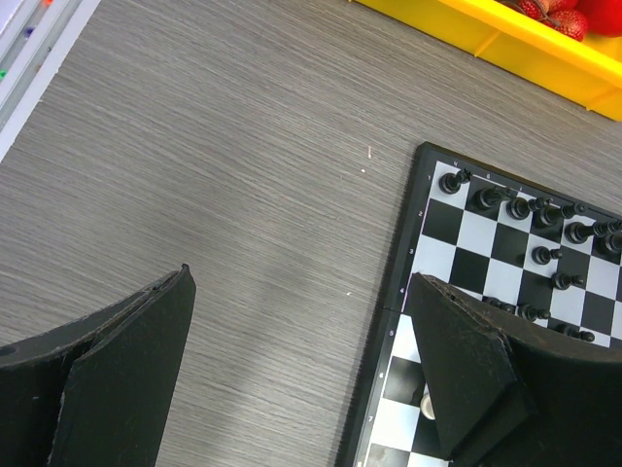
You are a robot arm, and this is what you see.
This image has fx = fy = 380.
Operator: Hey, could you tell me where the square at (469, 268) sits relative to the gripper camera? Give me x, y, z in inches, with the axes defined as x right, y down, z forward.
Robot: (5.0, 1.0, 12.0)
